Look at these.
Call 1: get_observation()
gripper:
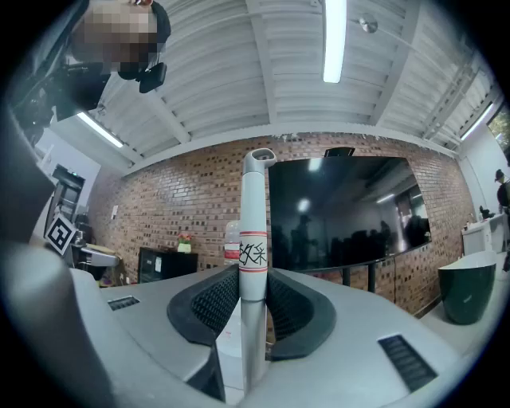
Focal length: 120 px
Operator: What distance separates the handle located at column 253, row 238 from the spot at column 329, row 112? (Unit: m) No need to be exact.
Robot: Around 2.4 m.
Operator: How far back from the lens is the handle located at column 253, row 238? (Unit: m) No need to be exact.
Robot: Around 0.1 m.
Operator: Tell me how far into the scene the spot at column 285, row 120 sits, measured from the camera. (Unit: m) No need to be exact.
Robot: Around 1.7 m.
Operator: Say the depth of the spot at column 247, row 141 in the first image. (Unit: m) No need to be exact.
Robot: Around 1.5 m.
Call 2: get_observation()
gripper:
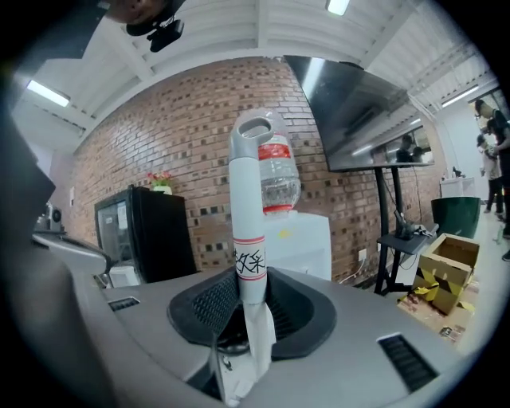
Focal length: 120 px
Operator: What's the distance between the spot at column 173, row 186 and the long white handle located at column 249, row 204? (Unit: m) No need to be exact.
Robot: Around 0.9 m.
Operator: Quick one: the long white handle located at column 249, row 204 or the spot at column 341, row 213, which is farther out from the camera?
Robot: The spot at column 341, row 213.
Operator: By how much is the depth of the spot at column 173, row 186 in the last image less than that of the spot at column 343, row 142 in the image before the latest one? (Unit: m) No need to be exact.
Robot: 0.5 m.
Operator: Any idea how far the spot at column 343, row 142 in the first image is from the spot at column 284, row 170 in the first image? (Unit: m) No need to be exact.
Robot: Around 1.2 m.
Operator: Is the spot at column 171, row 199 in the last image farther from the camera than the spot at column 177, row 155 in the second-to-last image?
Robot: No.
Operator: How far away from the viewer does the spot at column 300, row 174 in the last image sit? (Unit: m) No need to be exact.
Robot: Around 0.8 m.
